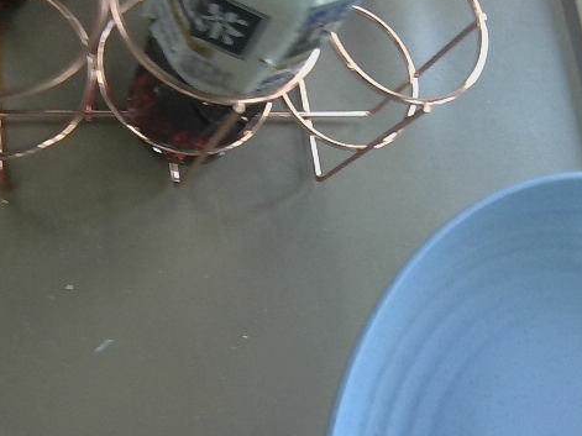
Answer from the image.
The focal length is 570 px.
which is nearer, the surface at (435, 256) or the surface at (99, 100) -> The surface at (435, 256) is nearer.
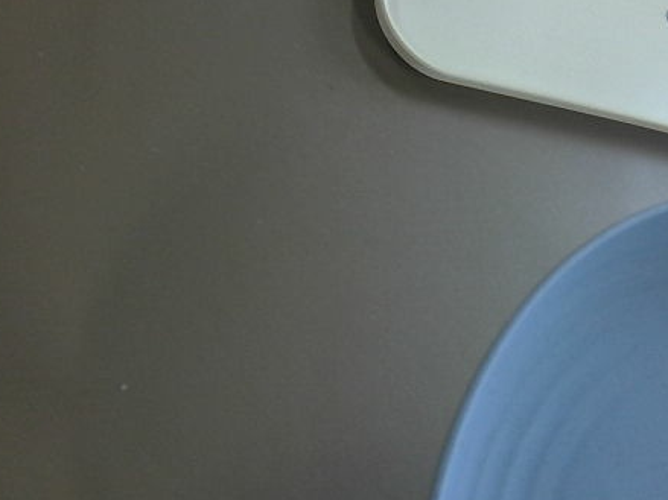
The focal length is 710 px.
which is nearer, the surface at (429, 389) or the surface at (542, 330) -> The surface at (542, 330) is nearer.
